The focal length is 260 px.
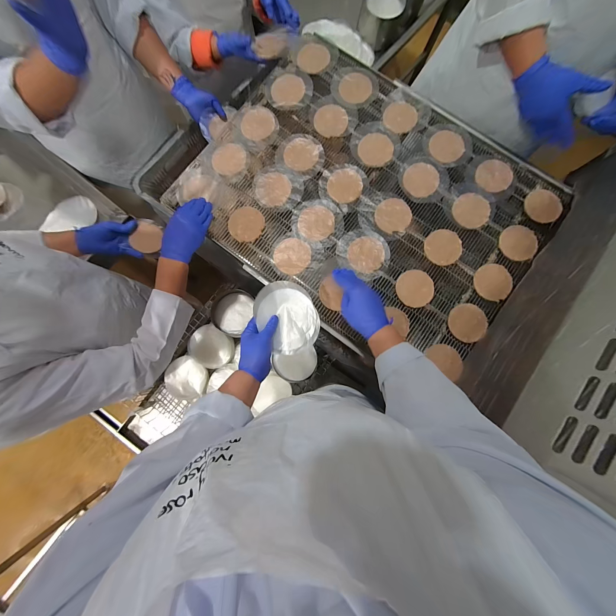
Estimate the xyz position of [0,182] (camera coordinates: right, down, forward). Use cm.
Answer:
(-97.9, -39.9, 82.4)

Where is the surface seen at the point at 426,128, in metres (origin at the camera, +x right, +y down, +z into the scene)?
(0.305, -0.460, 0.663)

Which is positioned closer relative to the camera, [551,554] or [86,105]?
[551,554]

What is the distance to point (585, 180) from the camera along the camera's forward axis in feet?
1.887

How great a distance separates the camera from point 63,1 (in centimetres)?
40.7

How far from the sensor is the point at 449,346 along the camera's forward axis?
0.567 meters

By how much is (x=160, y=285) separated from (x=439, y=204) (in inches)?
26.67

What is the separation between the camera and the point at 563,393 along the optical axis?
13.35 inches

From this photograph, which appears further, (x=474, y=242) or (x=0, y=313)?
(x=474, y=242)

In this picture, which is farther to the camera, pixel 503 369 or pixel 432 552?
pixel 503 369

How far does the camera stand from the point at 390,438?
231 mm

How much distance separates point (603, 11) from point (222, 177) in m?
0.772

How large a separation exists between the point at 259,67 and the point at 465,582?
125.6 centimetres

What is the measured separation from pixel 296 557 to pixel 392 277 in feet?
1.798

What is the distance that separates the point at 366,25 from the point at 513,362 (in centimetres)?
121.2

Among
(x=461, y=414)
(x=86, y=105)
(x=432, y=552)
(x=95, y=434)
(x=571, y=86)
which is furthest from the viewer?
(x=95, y=434)

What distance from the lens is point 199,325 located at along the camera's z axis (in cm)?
85.9

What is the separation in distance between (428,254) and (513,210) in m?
0.255

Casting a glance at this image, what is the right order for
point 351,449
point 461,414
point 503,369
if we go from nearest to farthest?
1. point 351,449
2. point 461,414
3. point 503,369

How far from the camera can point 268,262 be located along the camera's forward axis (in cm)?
60.5

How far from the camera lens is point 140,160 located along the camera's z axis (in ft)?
2.822

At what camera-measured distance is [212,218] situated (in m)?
0.609

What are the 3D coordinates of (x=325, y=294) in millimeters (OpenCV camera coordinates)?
(40, -30, 589)
